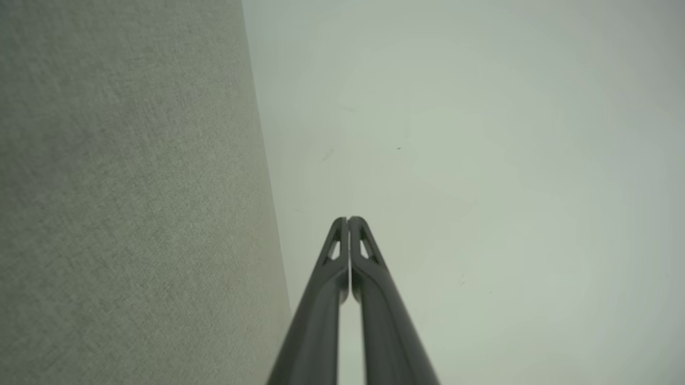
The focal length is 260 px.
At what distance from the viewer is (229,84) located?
0.245 m

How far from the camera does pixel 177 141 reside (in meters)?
0.173

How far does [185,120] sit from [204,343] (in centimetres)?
17.8

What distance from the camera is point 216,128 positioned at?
0.728 ft

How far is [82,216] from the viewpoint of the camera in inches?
4.46

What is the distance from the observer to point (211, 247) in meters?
0.217

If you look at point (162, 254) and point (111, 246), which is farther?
point (162, 254)

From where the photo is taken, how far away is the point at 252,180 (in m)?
0.305

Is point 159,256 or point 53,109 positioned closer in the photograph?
point 53,109

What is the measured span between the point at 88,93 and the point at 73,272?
0.260 feet

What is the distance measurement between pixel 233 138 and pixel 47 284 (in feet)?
0.578

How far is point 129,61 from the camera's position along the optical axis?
13.4 centimetres

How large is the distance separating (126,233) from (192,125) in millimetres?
86

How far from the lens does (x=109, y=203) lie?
0.413 ft

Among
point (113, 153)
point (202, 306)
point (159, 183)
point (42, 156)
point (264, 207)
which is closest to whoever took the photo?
point (42, 156)

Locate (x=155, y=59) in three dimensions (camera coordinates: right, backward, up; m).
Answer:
(-0.108, -0.151, 0.072)

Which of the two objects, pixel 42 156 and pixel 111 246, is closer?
pixel 42 156

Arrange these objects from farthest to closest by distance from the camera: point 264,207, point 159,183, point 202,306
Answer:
1. point 264,207
2. point 202,306
3. point 159,183

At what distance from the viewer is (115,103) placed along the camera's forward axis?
0.127m

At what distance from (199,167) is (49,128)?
3.97 inches

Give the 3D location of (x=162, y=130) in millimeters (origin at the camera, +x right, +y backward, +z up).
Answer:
(-108, -159, 32)

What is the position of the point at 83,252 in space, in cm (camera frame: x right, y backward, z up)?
(-11.6, -11.5, -3.1)
